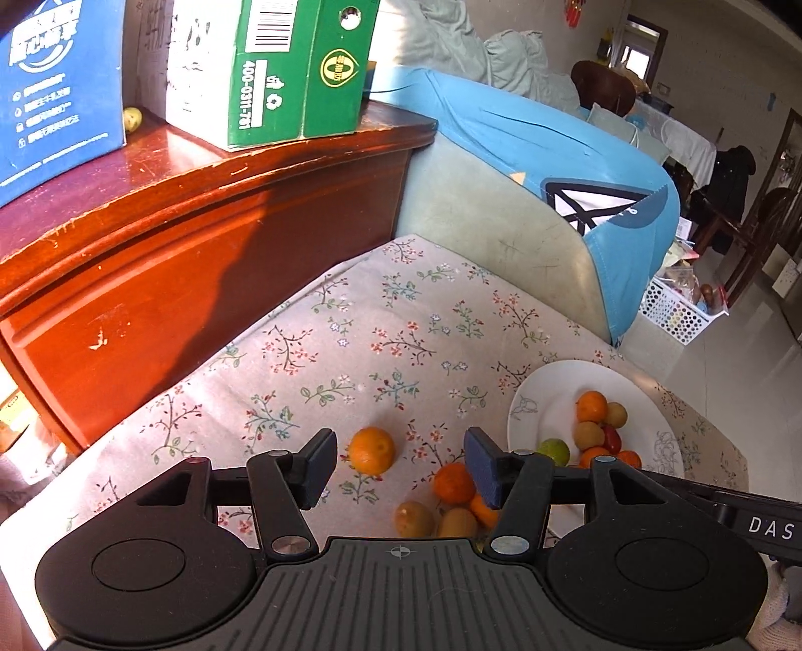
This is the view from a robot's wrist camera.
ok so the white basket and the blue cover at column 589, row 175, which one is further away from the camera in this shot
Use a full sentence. When the white basket and the blue cover at column 589, row 175 are compared by camera distance, the farther is the white basket.
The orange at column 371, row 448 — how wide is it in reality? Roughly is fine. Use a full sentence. For the orange at column 371, row 448, the width is 3 cm.
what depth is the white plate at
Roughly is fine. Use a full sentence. The distance between the camera and the white plate comes out to 33 cm.
